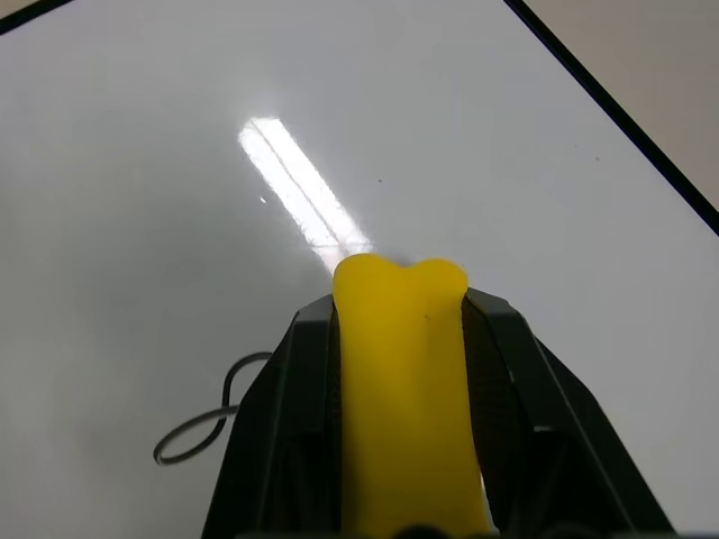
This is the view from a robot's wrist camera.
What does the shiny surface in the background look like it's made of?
It looks like smooth, glossy laminate or plastic.

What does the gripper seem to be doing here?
It seems to be holding a smooth yellow object between its jaws.

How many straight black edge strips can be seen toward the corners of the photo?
Two

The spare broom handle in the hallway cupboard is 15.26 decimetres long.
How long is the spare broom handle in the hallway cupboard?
15.26 decimetres

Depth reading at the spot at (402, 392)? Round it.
0.08 m

